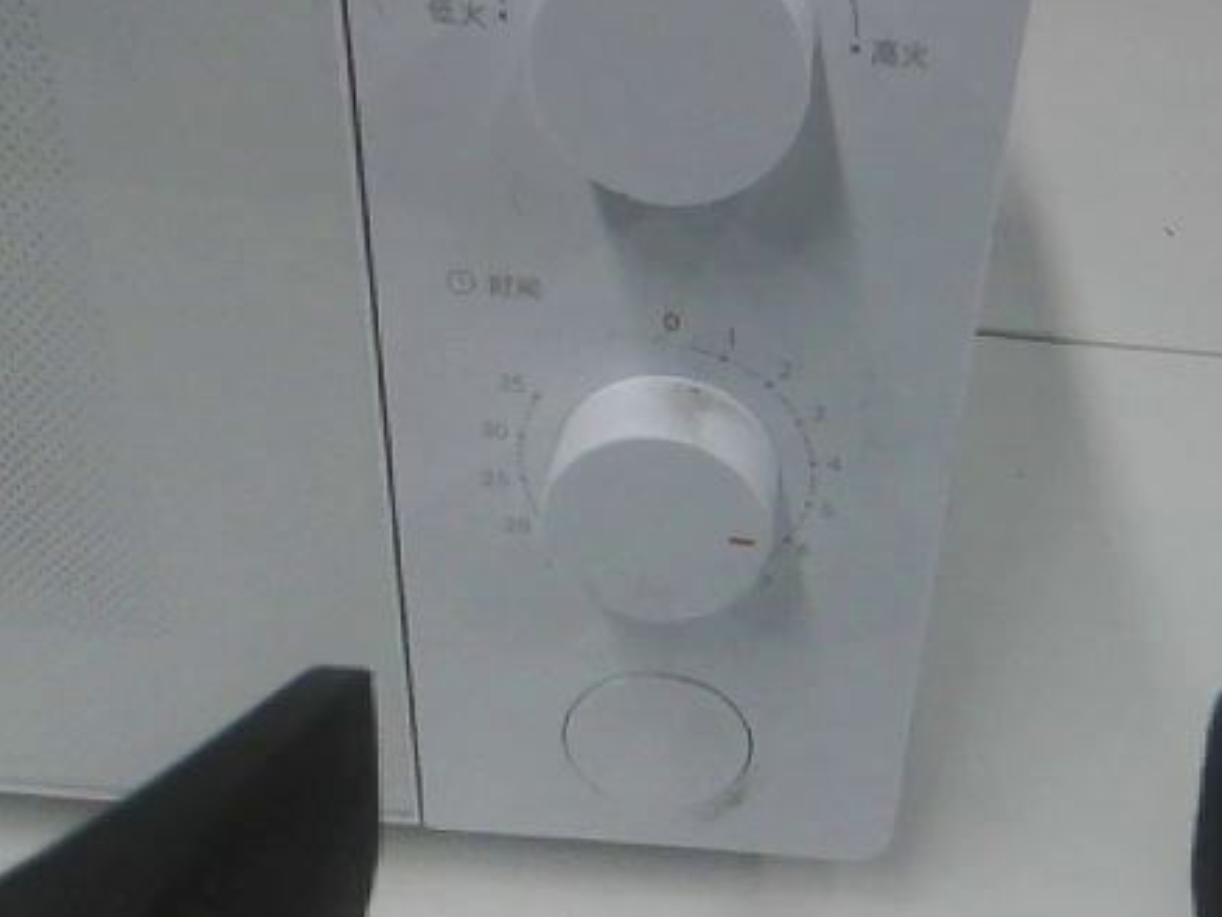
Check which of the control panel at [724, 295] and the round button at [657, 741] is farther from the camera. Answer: Out of the control panel at [724, 295] and the round button at [657, 741], the one further from the camera is the round button.
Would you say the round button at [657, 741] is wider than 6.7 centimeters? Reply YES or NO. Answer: NO
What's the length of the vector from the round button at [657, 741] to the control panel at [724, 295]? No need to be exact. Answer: Measured point to point, the round button at [657, 741] and the control panel at [724, 295] are 10 centimeters apart.
